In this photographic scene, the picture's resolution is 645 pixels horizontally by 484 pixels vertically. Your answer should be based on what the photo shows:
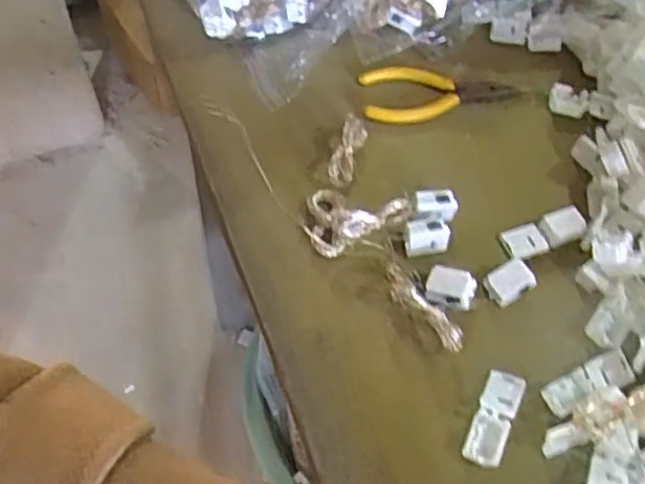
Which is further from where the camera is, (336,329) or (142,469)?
(336,329)

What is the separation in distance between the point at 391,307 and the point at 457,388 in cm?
6.0

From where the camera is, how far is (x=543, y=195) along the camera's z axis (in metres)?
0.453

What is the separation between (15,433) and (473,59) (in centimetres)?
41.7

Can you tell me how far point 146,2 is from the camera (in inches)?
21.23

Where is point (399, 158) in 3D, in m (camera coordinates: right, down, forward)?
(0.053, -0.057, 0.459)

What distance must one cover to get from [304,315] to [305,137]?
0.138m

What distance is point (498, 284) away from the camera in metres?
0.400

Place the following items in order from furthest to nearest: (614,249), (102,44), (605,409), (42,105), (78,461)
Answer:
(102,44)
(42,105)
(614,249)
(605,409)
(78,461)

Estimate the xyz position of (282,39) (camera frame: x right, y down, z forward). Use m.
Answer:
(-0.030, -0.151, 0.497)

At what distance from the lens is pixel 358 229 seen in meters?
0.407

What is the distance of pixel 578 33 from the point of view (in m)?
0.509

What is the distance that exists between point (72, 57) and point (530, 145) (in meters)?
0.922

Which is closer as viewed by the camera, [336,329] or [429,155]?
[336,329]

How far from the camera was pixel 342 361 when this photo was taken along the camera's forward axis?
1.236 feet

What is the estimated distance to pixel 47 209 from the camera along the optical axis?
1262mm

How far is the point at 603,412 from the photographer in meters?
0.348

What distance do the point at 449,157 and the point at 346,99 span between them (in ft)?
0.288

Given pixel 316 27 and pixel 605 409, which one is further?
pixel 316 27

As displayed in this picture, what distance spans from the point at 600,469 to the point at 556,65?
30.9 cm

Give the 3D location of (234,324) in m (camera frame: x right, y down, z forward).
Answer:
(-0.148, 0.137, 1.114)

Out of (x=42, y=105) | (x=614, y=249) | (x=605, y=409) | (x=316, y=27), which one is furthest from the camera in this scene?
(x=42, y=105)

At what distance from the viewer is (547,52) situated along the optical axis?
521 mm
